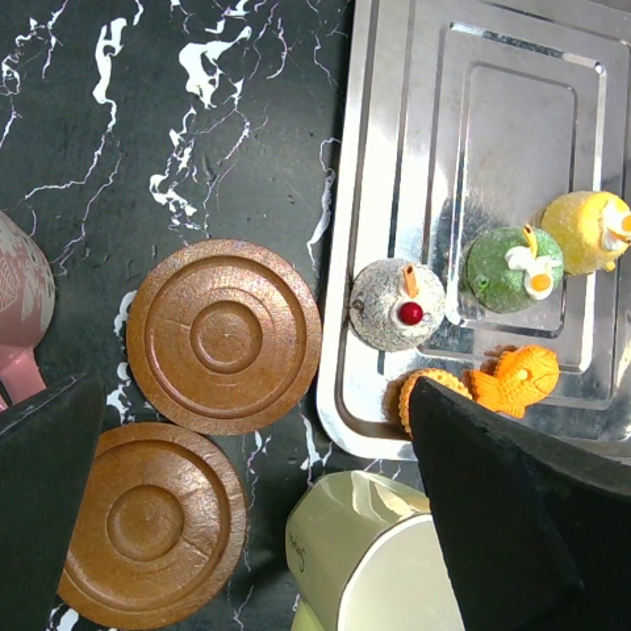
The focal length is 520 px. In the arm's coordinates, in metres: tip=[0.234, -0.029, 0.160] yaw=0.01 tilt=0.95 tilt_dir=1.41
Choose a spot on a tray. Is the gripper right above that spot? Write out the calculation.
Tray: at (489, 108)
Where the gripper would land: (199, 368)
Error right in the picture ~ 0.192 m
Error up in the picture ~ 0.172 m
Picture right, in the arm's axes = (cos(yaw), sin(yaw)) = (cos(0.01), sin(0.01)) = (1.000, 0.010)
Picture up, in the arm's axes = (-sin(yaw), cos(yaw)) = (-0.010, 1.000)
Move = error right * picture right + error up * picture up = 0.192 * (1.000, 0.010) + 0.172 * (-0.010, 1.000) = (0.190, 0.174) m
New position = tip + move = (0.234, -0.029) + (0.190, 0.174) = (0.424, 0.145) m
Distance to move = sqrt(0.190**2 + 0.174**2) = 0.258 m
Lined up (within 0.02 m)? 0.258 >= 0.02, so no
